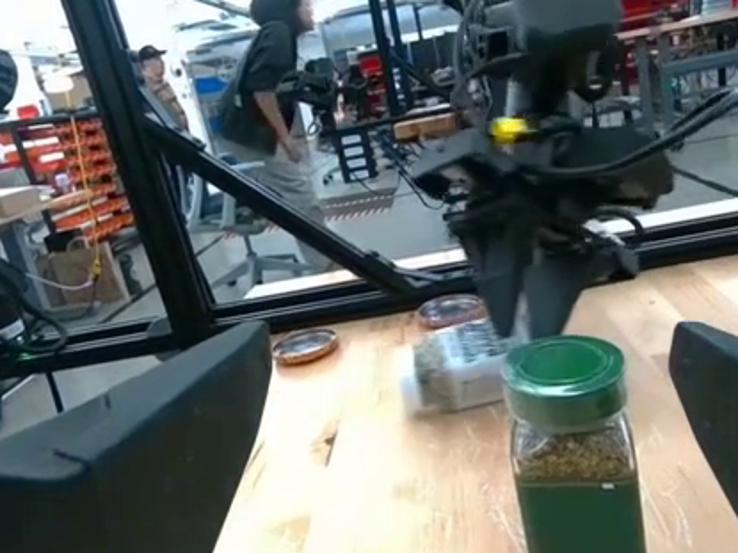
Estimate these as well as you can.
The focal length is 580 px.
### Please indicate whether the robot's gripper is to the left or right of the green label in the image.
left

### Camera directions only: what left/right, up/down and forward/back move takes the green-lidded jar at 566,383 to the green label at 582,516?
right 0.7 cm, down 4.7 cm and forward 0.3 cm

